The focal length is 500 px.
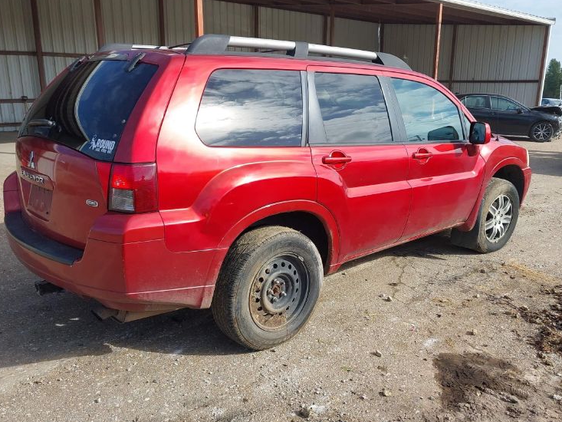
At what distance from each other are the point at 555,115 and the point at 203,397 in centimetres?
1771

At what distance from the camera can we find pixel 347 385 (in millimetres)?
2950

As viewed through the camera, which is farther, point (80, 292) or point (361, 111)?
point (361, 111)

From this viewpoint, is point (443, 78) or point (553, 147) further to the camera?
point (443, 78)

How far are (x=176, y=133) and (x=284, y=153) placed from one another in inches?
29.6

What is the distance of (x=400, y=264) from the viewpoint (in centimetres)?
500

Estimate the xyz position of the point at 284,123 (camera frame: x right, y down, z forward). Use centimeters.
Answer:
(2, -57, 329)

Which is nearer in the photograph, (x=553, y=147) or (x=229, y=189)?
(x=229, y=189)

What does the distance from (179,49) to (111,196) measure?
1.16 metres

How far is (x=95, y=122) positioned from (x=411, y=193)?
2.49 m

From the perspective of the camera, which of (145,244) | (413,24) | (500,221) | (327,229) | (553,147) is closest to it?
(145,244)

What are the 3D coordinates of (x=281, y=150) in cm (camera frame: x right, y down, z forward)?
(1, -39, 322)

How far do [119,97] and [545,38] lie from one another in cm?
2416

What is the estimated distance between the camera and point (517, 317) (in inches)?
152

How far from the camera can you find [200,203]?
2.82 meters

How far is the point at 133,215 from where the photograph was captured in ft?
8.74

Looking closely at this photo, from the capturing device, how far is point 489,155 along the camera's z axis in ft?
16.1

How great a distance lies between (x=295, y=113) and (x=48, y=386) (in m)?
2.25

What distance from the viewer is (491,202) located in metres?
5.10

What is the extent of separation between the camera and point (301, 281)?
11.3ft

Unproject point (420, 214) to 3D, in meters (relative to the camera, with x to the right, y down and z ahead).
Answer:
(1.20, 0.03, 4.30)

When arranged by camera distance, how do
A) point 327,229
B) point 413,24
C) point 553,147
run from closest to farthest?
point 327,229 → point 553,147 → point 413,24

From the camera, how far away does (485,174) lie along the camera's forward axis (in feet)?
16.1
